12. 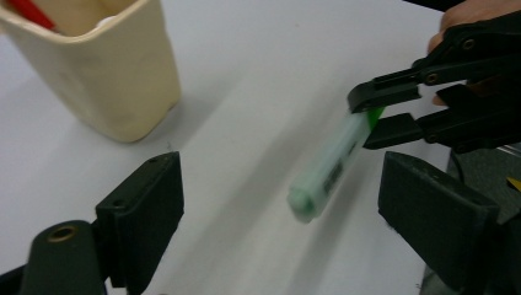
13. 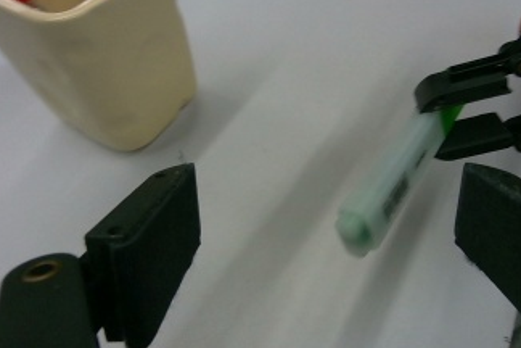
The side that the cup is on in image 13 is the left.
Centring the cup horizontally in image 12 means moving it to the right.
